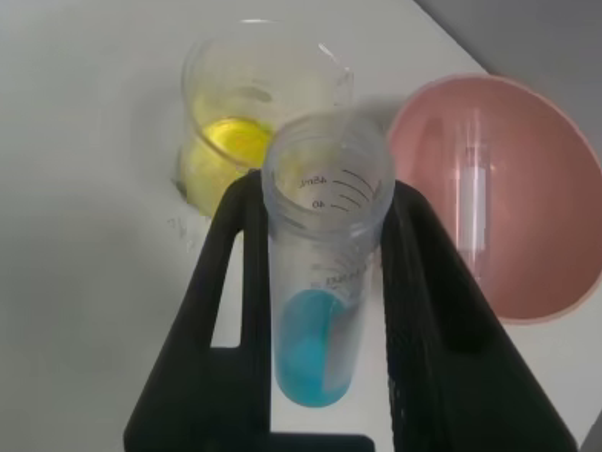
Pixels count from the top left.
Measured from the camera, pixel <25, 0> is 0.321 metres away.
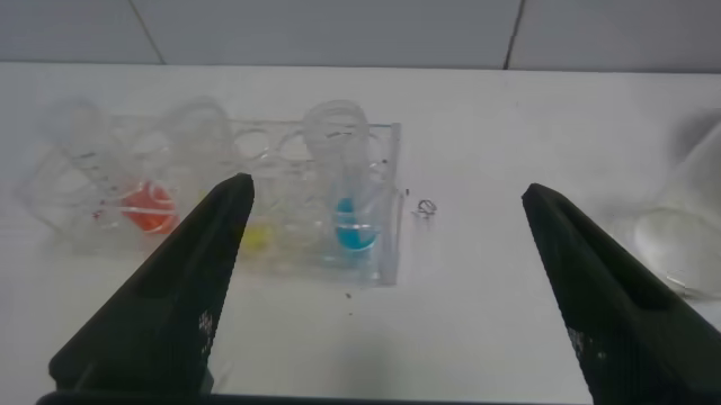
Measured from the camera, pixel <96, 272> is 0.280 metres away.
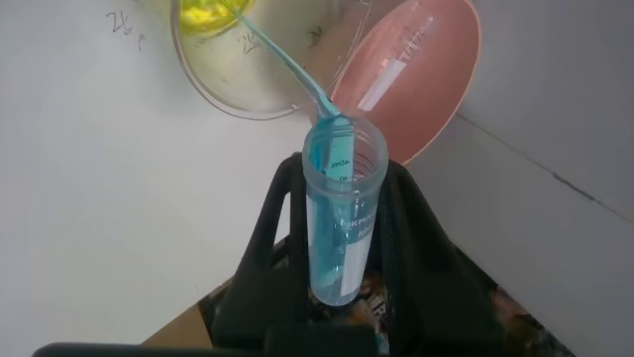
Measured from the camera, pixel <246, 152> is 0.293 metres away.
